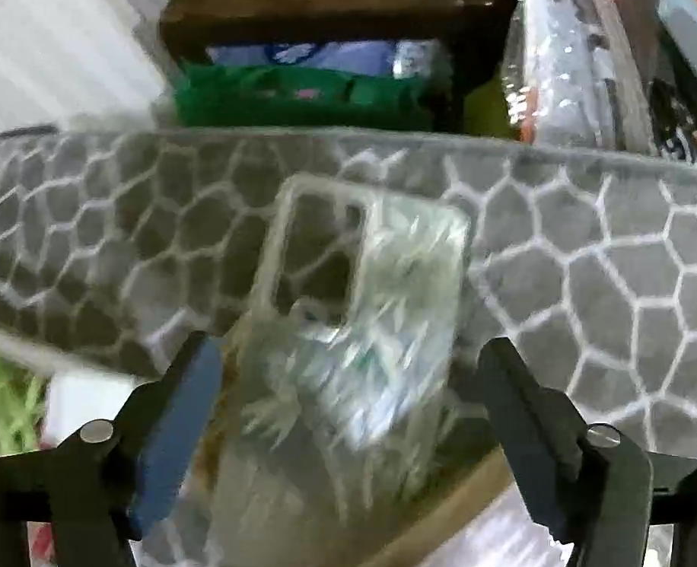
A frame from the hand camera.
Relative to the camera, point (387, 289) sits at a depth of 18 cm.
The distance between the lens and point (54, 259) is 23 cm.
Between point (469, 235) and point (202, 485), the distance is 15 cm.
